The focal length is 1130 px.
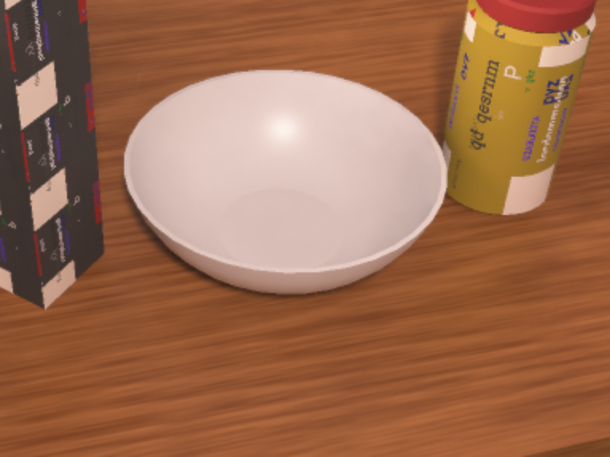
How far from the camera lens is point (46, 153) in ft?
1.812

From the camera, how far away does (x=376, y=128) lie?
68.5 cm

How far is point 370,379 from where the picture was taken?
58.6cm

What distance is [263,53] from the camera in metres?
0.806
